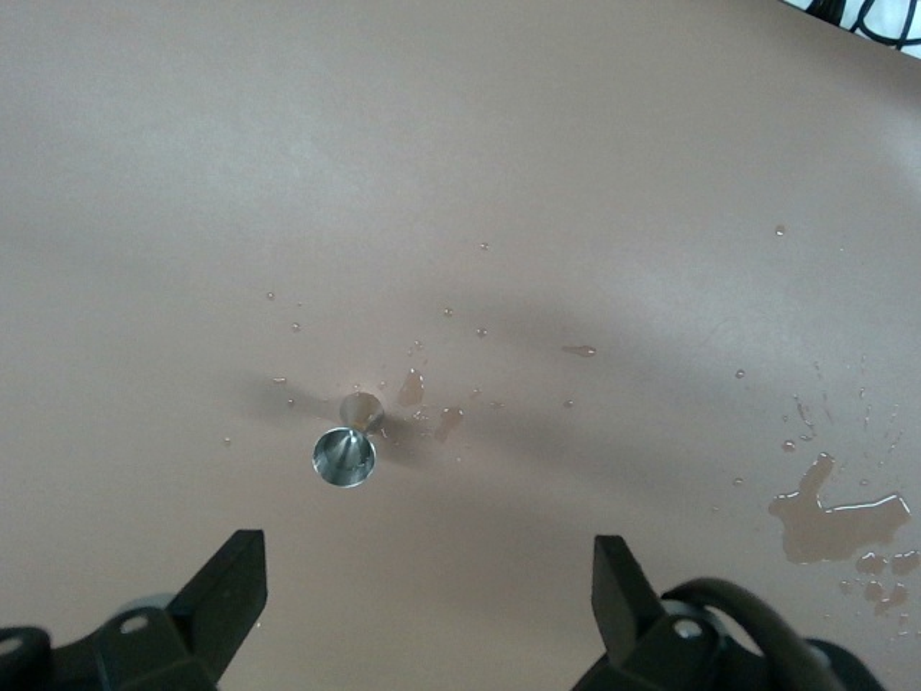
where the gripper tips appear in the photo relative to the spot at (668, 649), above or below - above
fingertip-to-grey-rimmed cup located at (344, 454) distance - 27.8 centimetres
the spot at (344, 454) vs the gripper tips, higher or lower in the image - higher
